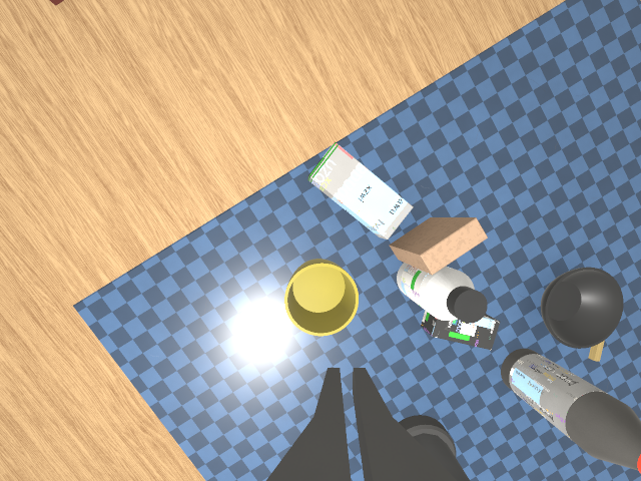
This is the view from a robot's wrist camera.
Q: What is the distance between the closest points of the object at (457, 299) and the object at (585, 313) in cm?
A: 12.4
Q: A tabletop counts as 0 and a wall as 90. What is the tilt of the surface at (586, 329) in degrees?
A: 51
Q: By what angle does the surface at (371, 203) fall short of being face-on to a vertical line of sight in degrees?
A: 0
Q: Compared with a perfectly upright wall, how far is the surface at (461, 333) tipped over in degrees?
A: 90
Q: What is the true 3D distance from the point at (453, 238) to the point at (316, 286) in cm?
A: 16.2
